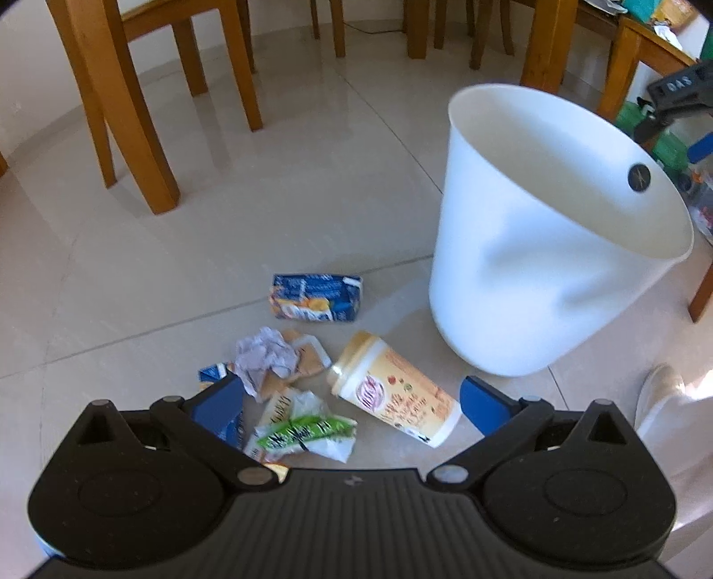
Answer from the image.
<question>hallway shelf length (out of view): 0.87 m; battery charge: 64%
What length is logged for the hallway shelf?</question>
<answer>The hallway shelf is logged at 0.87 m long.</answer>
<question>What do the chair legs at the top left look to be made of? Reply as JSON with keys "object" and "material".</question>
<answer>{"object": "chair legs", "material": "wood"}</answer>
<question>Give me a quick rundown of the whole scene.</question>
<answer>A black gripper with blue pads is over a pale tiled floor with a small group of litter, including a crumpled tissue, wrappers and a printed paper cup. A large white bin stands to the right of the litter. Wooden furniture legs are visible along the top, and part of another gripper-like device shows at the right edge.</answer>
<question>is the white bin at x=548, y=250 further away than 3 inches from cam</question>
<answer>Yes</answer>
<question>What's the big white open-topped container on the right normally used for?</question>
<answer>It's normally used as a bin for holding trash.</answer>
